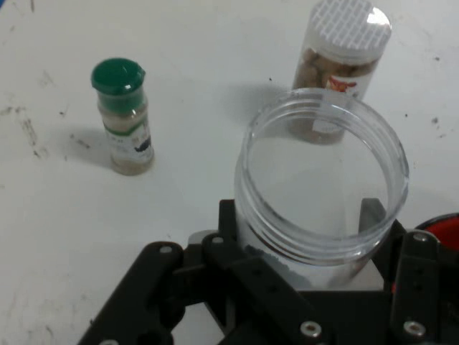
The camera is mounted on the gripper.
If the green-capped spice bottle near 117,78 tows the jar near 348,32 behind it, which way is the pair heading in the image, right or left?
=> left
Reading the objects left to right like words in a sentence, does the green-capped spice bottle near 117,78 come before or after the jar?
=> before
